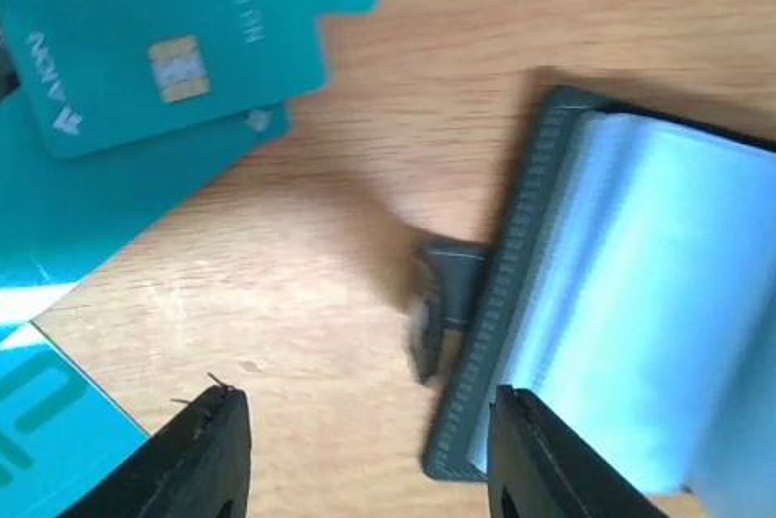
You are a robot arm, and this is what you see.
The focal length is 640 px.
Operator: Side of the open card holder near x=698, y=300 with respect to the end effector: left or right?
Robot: right
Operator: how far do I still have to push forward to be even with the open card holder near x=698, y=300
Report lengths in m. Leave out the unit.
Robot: 0.060
